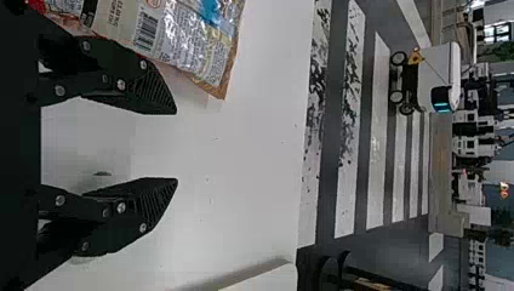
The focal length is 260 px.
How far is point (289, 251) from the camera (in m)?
0.482
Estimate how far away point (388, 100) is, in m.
3.359
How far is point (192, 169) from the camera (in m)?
0.330
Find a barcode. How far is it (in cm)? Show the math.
Location: (147, 26)
Edges: (143, 49), (149, 16)
Size in the image = √((149 - 143)² + (49 - 16)²) = 34 px
True size ≈ 3.0 cm
Depth = focal length · true size / size in the image = 260 · 3.0 / 34 = 22.9 cm
